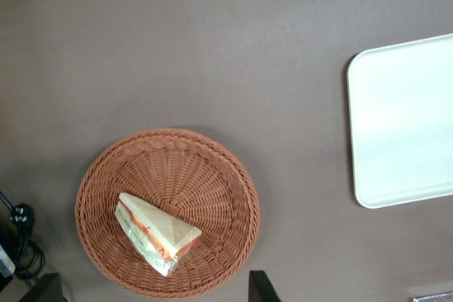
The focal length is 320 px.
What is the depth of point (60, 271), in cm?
59.4
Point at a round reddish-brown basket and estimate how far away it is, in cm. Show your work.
Position in the image: (175, 168)
Edges: (76, 213), (259, 213)
Size in the image = 259 - 76 = 183 px
Real size ≈ 29.1 cm
Depth = focal length · real size / size in the image = 320 · 29.1 / 183 = 50.9 cm
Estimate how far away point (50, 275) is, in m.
0.132
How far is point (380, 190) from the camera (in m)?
0.554
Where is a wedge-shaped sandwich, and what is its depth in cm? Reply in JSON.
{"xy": [162, 238], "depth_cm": 45.8}
